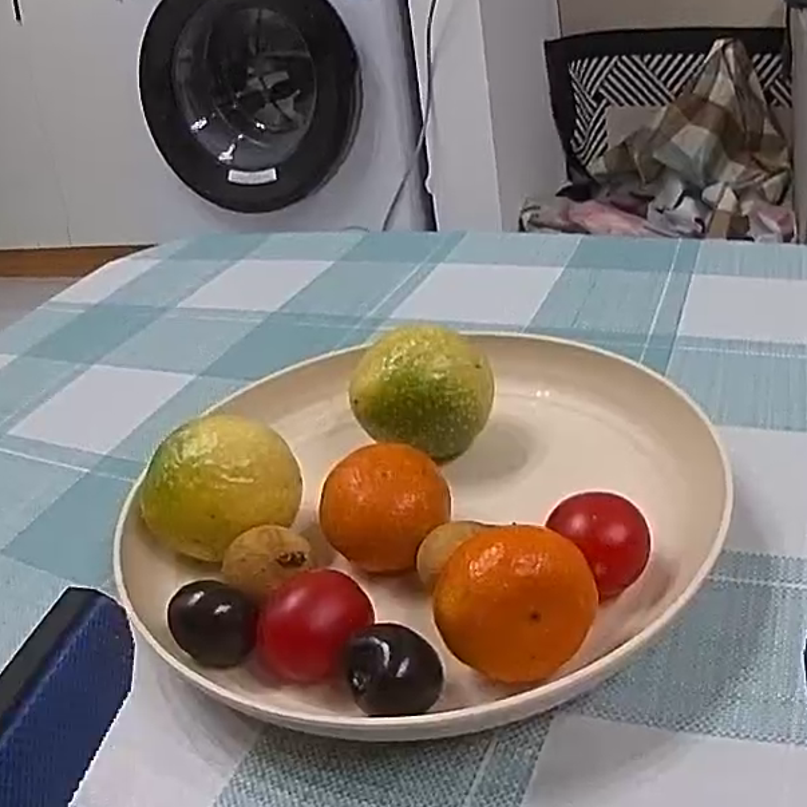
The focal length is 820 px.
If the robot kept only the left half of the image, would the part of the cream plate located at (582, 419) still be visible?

no

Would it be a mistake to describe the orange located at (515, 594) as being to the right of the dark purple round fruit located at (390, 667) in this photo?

no

